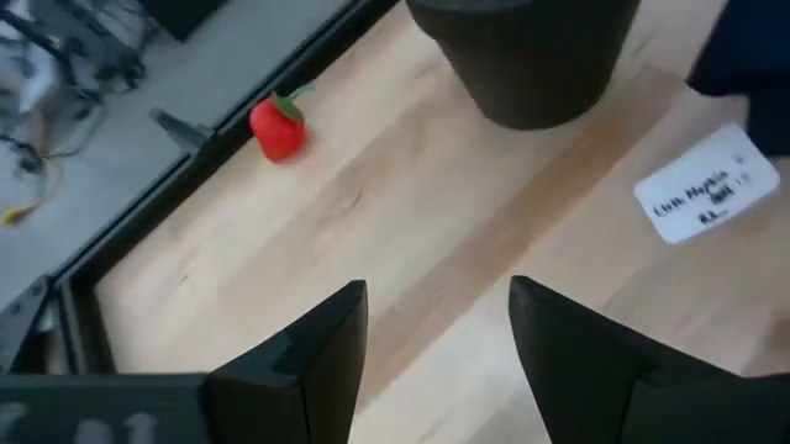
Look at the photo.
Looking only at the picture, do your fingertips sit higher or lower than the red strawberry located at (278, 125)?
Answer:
Lower
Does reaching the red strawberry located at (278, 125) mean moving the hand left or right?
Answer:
Left
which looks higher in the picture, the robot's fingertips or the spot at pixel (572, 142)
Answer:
The spot at pixel (572, 142)
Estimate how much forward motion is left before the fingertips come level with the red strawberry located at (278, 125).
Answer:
About 7.5 in
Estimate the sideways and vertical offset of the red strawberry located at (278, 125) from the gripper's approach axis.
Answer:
Left: 3.7 in, then up: 1.0 in
